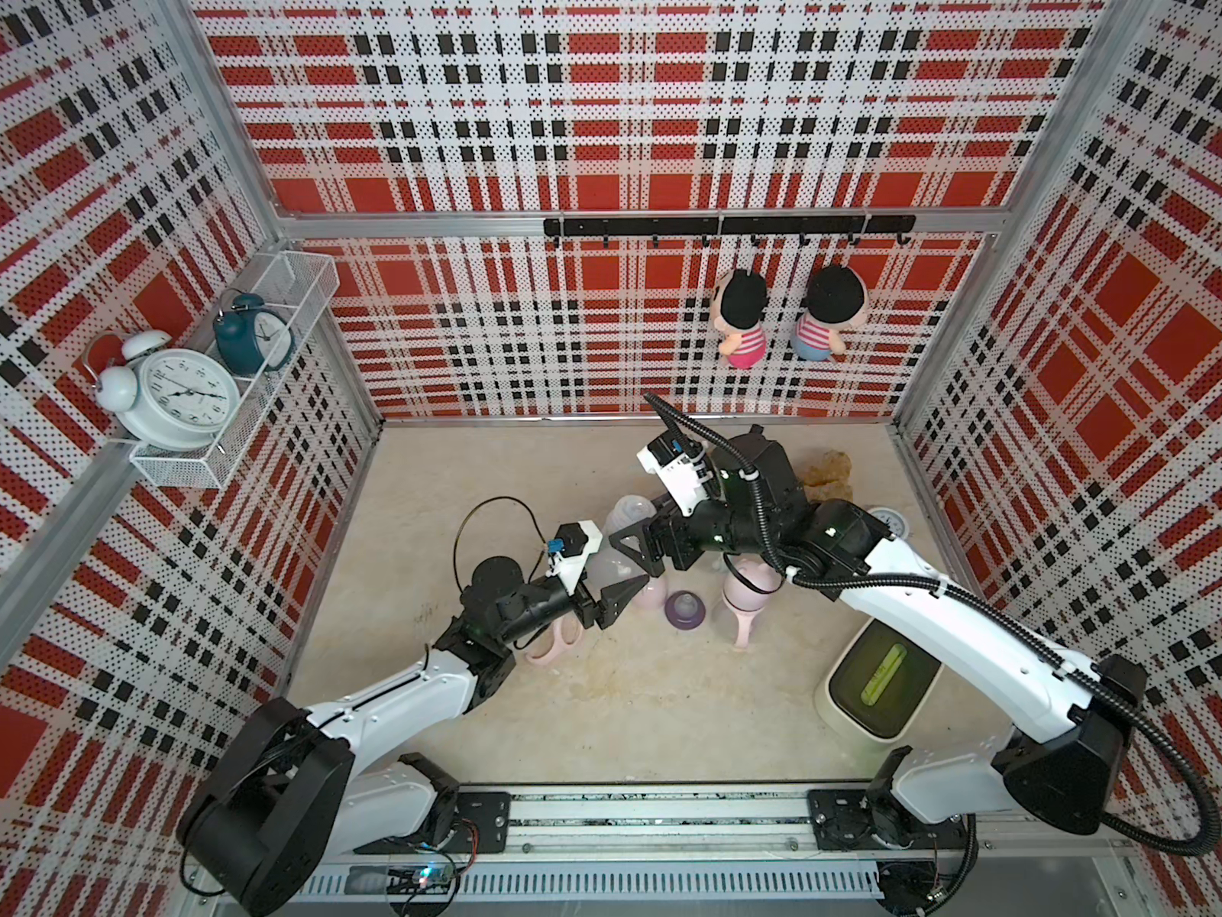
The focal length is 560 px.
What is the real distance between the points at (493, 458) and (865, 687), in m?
0.788
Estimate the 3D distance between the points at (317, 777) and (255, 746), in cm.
6.1
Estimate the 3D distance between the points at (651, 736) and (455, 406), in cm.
81.6
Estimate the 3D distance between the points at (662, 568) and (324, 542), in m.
0.780
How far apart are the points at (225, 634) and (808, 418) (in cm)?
116.7
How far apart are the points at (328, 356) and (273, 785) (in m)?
0.839
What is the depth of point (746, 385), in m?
1.245
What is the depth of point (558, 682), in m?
0.878
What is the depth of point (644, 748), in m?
0.821
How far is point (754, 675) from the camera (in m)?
0.888
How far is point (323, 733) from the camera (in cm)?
45.5
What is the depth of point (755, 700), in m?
0.857
